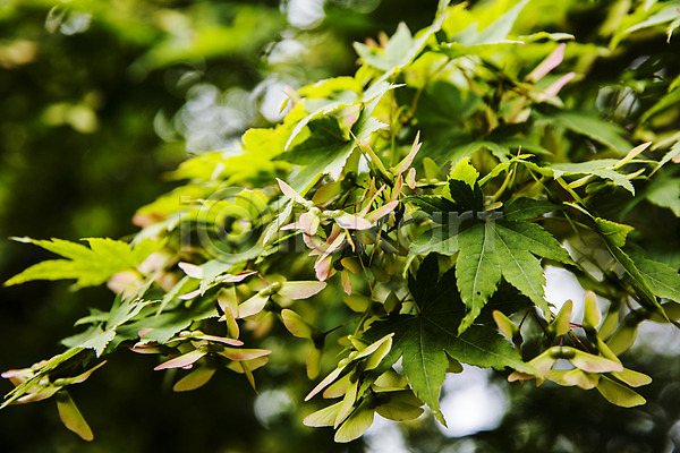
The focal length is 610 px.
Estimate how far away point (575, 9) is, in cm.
31.7
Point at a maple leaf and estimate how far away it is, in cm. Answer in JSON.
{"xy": [85, 261], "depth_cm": 24.2}
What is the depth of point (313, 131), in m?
0.22
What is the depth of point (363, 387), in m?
0.18
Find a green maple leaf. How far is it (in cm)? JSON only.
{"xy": [440, 336], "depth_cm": 19.1}
